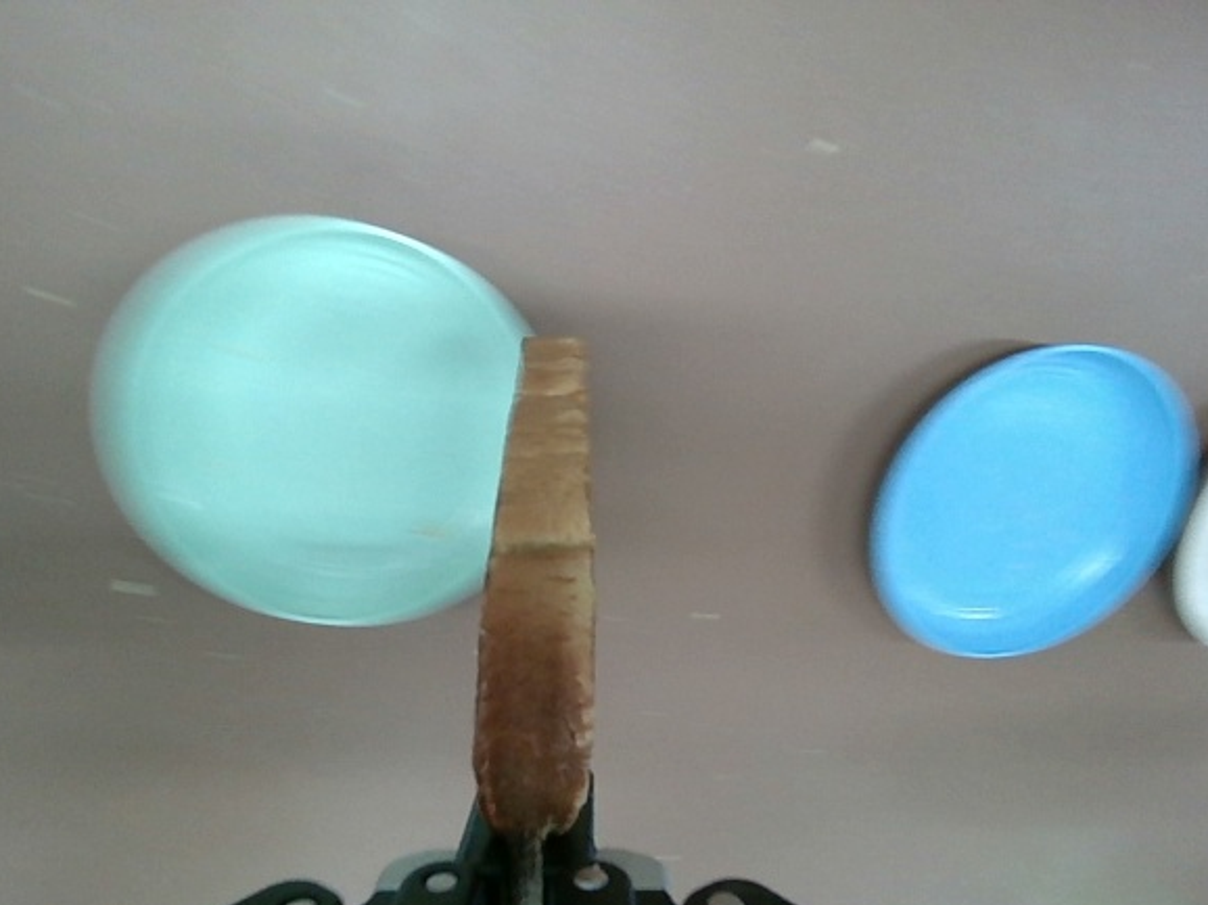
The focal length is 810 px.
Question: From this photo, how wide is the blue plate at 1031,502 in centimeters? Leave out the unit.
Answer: 20.4

